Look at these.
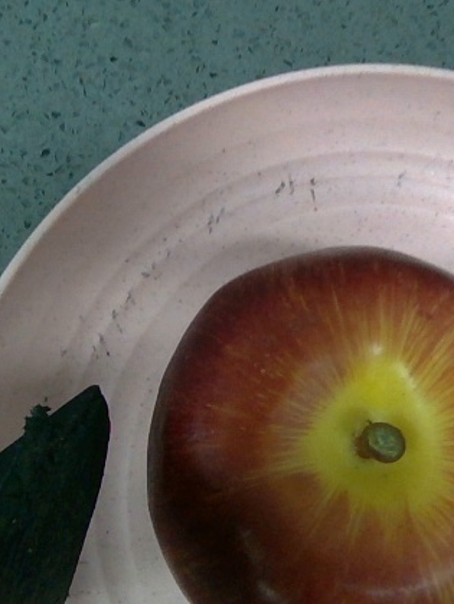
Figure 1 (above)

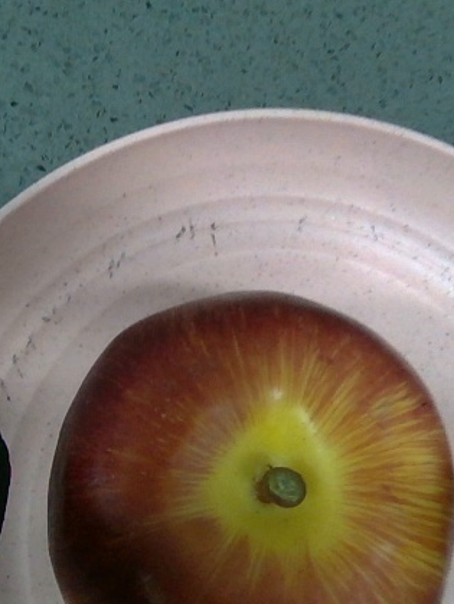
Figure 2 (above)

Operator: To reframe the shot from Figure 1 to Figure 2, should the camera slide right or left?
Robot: right
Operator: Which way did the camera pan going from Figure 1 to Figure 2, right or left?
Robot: right
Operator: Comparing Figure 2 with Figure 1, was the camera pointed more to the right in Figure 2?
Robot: yes
